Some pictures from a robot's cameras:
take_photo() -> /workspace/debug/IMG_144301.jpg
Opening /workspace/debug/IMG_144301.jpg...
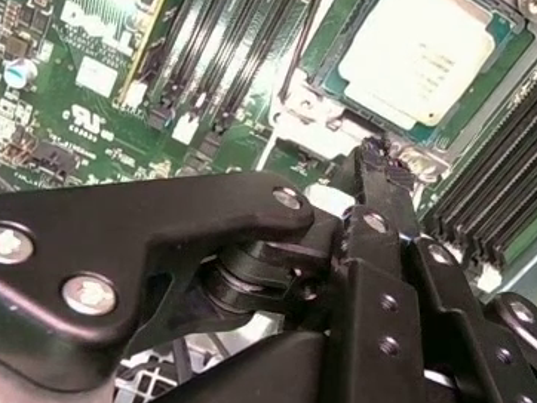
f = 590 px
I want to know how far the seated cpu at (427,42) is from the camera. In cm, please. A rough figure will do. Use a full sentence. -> The camera's distance to the seated cpu at (427,42) comes out to 19 cm.
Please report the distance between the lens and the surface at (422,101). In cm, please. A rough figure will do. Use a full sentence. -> By my estimate, the surface at (422,101) is 20 cm from the camera.
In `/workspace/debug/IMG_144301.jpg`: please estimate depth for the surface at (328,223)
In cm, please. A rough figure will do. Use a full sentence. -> By my estimate, the surface at (328,223) is 13 cm from the camera.
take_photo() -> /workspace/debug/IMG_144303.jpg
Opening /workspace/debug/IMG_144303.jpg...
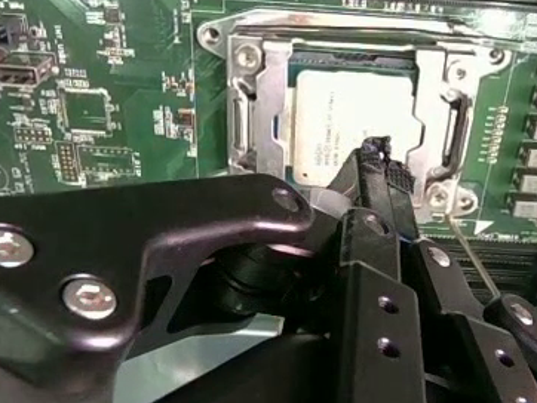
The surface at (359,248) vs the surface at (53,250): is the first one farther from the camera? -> Yes.
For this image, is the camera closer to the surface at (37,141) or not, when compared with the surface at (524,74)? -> No.
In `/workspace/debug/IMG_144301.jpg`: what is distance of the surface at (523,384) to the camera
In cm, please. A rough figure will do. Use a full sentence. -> By my estimate, the surface at (523,384) is 9 cm from the camera.
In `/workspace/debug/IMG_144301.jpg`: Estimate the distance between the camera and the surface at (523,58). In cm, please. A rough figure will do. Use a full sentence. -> The camera's distance to the surface at (523,58) comes out to 20 cm.
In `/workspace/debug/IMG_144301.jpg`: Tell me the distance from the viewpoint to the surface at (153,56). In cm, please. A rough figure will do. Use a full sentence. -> In camera coordinates, the surface at (153,56) has a depth of 20 cm.
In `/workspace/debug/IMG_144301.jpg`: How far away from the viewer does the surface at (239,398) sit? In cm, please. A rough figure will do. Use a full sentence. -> The range from the camera to the surface at (239,398) is 7 cm.
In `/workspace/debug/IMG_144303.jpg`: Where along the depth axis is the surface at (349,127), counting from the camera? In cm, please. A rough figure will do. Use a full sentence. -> The range from the camera to the surface at (349,127) is 20 cm.
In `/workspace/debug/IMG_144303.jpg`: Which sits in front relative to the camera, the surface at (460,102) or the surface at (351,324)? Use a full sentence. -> In the depth comparison of the surface at (460,102) and the surface at (351,324), the closer one is the surface at (351,324).
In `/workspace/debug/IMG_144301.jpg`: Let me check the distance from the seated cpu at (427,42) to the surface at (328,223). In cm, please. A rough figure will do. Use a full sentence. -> Measured in 3D, the distance from the seated cpu at (427,42) to the surface at (328,223) is 10 cm.
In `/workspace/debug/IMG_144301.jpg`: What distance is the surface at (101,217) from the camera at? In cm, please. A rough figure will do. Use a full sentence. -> Looking through the camera, the surface at (101,217) is about 9 cm away.
